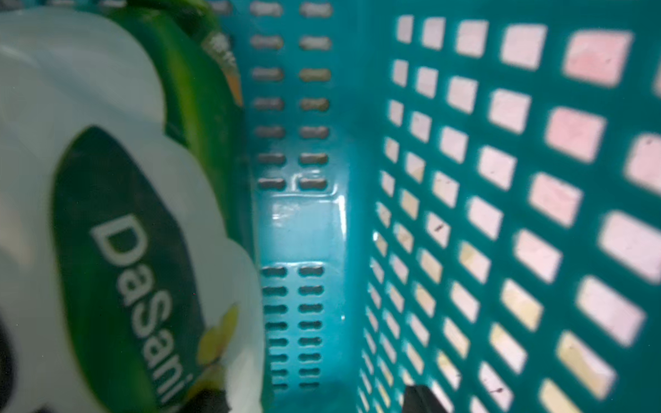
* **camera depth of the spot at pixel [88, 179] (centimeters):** 6.2
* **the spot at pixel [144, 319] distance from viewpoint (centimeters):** 7.0
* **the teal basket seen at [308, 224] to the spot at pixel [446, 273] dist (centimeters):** 7.5
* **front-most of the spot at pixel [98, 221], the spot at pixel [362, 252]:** spot at pixel [98, 221]
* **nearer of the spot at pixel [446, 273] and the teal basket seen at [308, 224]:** spot at pixel [446, 273]
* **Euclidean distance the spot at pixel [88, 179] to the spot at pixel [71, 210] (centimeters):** 0.6
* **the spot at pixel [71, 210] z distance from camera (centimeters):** 6.0
